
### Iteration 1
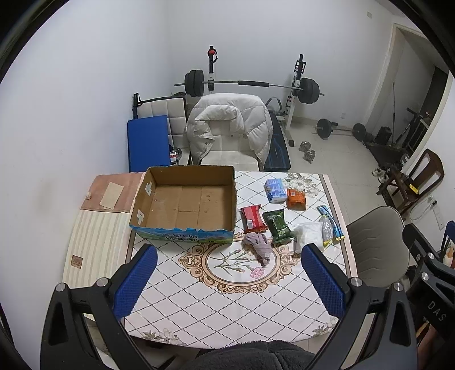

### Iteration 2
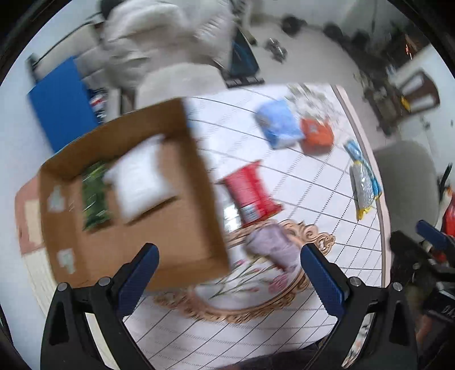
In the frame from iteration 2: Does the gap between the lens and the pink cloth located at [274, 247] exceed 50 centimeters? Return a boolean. False
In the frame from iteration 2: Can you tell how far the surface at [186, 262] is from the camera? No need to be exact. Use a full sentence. In camera coordinates, the surface at [186, 262] has a depth of 29 centimeters.
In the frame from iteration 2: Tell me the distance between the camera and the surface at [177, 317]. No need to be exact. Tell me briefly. The depth of the surface at [177, 317] is 28 centimeters.
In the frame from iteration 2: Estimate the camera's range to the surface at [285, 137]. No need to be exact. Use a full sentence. The image puts the surface at [285, 137] at a depth of 31 centimeters.
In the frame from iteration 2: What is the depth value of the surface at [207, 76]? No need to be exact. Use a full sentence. The distance from the camera to the surface at [207, 76] is 66 centimeters.
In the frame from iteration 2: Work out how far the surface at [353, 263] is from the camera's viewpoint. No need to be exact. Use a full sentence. Relative to the camera, the surface at [353, 263] sits at a depth of 32 centimeters.
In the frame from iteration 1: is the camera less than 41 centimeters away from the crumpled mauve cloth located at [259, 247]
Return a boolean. False
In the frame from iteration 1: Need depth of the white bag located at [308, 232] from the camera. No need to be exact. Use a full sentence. The camera sees the white bag located at [308, 232] at a depth of 53 centimeters.
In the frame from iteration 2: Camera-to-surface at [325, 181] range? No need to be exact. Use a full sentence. Looking through the camera, the surface at [325, 181] is about 33 centimeters away.
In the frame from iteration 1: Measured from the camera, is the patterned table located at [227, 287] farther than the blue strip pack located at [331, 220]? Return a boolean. False
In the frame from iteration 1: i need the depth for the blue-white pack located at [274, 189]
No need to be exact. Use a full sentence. The camera depth at the blue-white pack located at [274, 189] is 66 centimeters.
